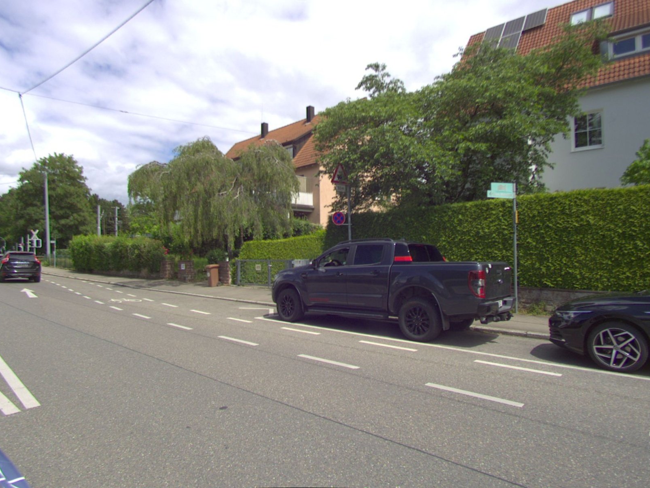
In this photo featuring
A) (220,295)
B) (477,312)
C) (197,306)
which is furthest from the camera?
(220,295)

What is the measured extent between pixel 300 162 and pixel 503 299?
927 inches

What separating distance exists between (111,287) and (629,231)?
20.0 metres

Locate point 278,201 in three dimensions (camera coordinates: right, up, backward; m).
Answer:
(-2.53, 2.21, -21.90)

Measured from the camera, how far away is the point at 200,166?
17686 mm

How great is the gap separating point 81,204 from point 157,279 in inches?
2188

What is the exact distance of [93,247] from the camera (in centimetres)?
2738

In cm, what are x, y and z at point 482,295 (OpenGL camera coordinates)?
(250, -80, -658)

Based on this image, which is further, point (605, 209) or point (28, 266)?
point (28, 266)

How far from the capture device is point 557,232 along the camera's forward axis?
945 cm

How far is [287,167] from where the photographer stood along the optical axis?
19.3m

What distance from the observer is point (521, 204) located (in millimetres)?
10034

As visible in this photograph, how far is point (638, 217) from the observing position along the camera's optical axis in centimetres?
857

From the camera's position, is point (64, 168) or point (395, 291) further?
point (64, 168)

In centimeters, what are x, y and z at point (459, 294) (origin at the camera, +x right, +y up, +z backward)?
(219, -80, -675)

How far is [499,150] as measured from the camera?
1091 centimetres

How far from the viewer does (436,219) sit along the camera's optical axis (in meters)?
11.3

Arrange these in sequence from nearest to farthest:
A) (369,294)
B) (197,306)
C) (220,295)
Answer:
1. (369,294)
2. (197,306)
3. (220,295)

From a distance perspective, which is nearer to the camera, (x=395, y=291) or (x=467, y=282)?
(x=467, y=282)

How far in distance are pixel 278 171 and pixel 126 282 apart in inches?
413

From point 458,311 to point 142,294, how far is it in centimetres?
1329

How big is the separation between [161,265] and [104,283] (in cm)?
345

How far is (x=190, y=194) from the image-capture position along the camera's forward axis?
1762cm
